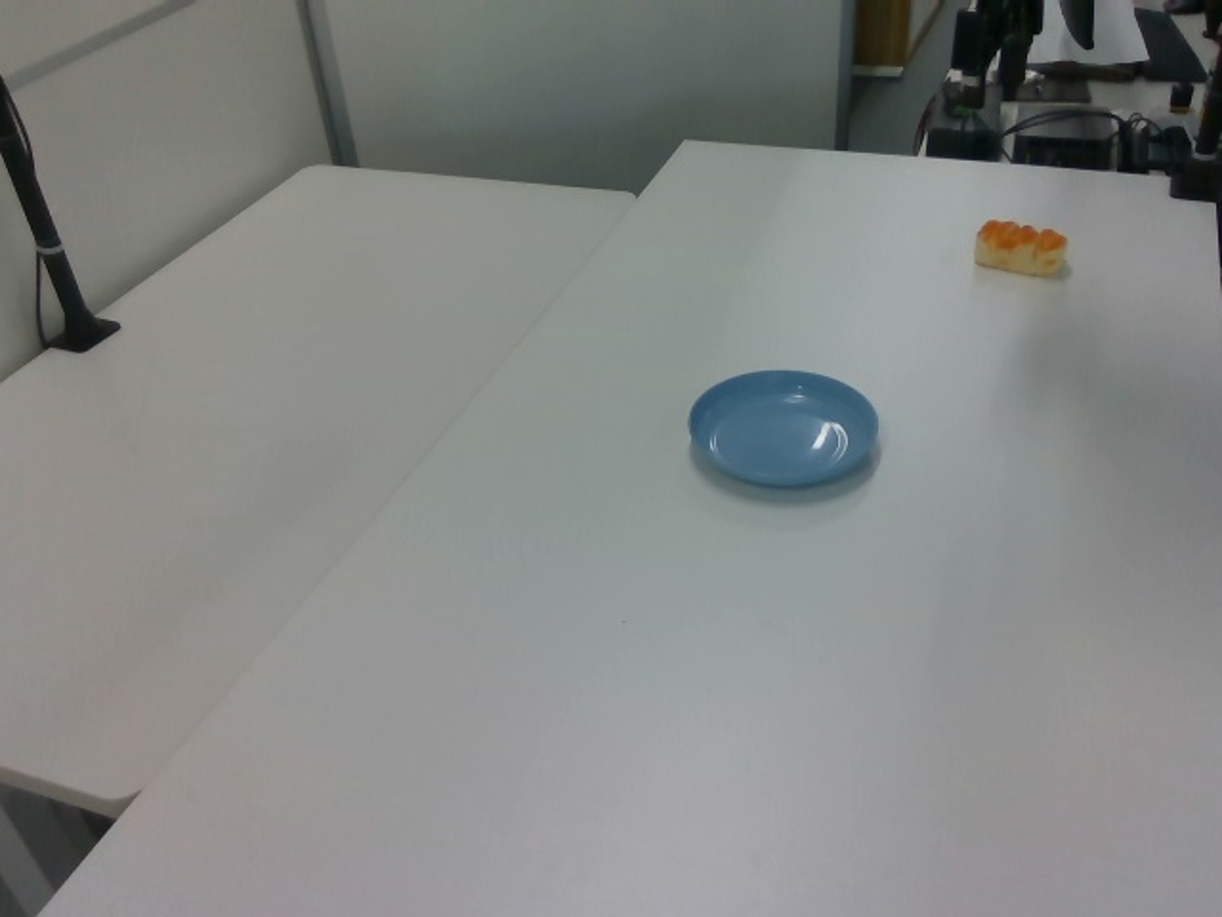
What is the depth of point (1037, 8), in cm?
123.4
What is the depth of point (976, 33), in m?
1.156
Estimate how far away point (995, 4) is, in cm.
116.6
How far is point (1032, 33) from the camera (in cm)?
125.3
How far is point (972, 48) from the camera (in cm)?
116.5
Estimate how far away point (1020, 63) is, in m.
1.259
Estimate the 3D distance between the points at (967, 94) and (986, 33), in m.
0.061
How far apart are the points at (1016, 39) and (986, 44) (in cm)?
8.7
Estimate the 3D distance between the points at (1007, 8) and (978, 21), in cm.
5.9
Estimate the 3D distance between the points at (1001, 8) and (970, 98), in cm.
8.9
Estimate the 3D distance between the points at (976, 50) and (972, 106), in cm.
6.5
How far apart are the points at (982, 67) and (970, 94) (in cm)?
3.0
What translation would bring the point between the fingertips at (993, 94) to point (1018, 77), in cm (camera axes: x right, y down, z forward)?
3.3, -2.4, 1.7
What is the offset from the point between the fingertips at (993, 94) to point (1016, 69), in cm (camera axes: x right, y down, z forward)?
3.0, -3.1, 1.4
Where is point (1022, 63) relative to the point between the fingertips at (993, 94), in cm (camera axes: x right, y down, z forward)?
3.3, -3.5, 0.7
